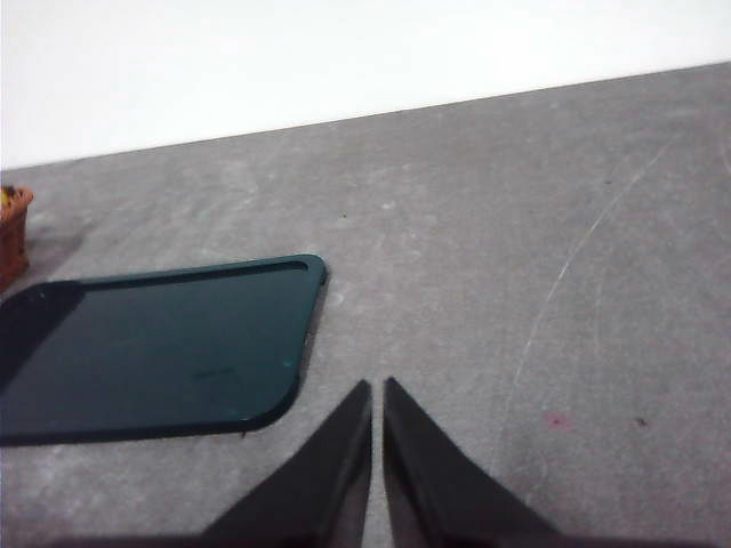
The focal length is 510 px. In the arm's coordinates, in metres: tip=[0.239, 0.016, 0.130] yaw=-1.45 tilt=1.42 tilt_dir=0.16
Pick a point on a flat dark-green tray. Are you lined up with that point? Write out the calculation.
Flat dark-green tray: pixel (161, 347)
Spot straight below the gripper: below the image
Gap right in the image ≈ -0.169 m
Gap up in the image ≈ 0.180 m
Image right, in the arm's axes = (cos(yaw), sin(yaw)) = (cos(-1.45), sin(-1.45)) = (0.121, -0.993)
Image up, in the arm's axes = (-sin(yaw), cos(yaw)) = (0.993, 0.121)
Move = gap right × image right + gap up × image up = -0.169 × (0.121, -0.993) + 0.180 × (0.993, 0.121) = (0.158, 0.190) m
New position = tip + move = (0.239, 0.016) + (0.158, 0.190) = (0.397, 0.206) m
Length of the move = √(0.158² + 0.190²) = 0.247 m
Lined up (within 0.02 m)? 0.247 ≥ 0.02, so no
